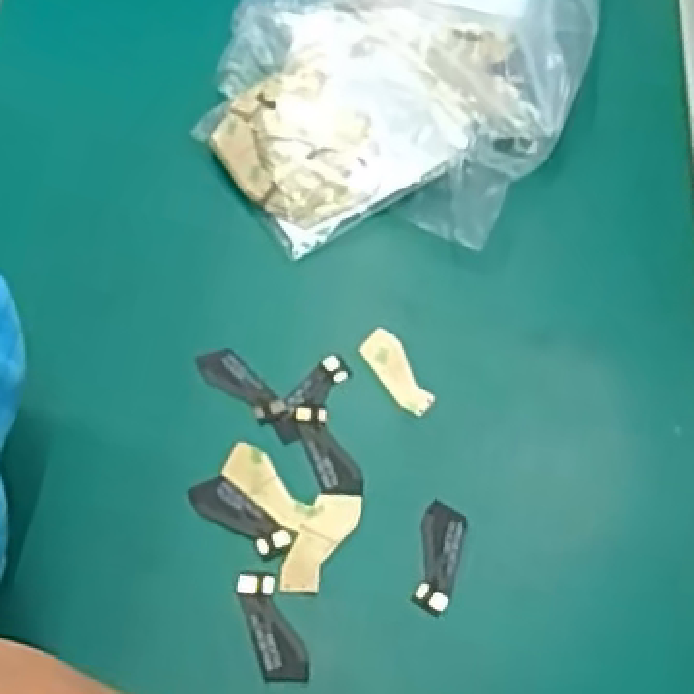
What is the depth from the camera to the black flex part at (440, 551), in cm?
34.3
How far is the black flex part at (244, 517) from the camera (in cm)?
34.5
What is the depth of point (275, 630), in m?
0.324
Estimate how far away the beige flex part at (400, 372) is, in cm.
38.0
